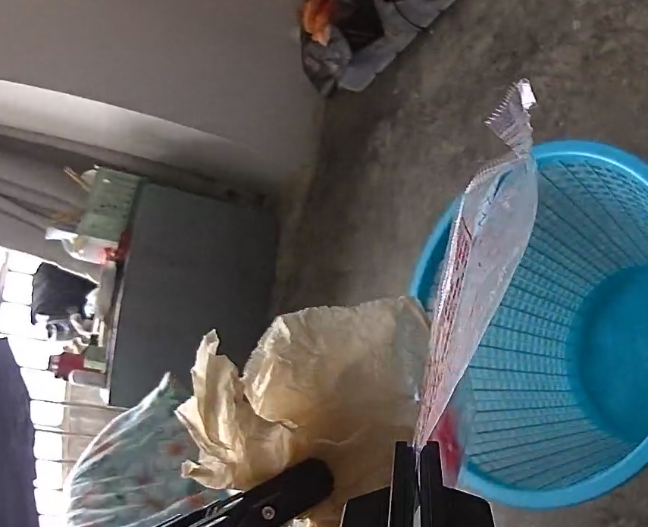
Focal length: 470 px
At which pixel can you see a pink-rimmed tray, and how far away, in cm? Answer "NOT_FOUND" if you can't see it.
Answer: NOT_FOUND
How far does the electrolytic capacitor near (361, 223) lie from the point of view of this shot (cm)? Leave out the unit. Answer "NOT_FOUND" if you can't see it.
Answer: NOT_FOUND
Point (549, 103) vs point (613, 142): is the first one farther from the camera?
Answer: Yes.
Tell me by how much point (30, 371) is farther from the camera than the paper near (326, 377). I need it in cm. Leave out the unit. Answer "NOT_FOUND" if you can't see it.
Answer: 183.4
